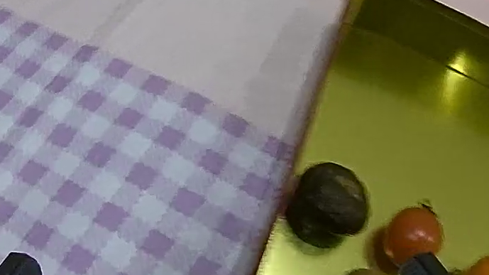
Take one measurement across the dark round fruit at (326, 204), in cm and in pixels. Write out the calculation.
Actual span ≈ 4.2 cm
Opposite edges: (288, 225), (363, 184)
Span in the image = √((363 - 288)² + (225 - 184)²) = 85 px
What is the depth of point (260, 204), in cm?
21.9
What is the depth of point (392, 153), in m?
0.241
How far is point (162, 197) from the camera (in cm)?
21.3
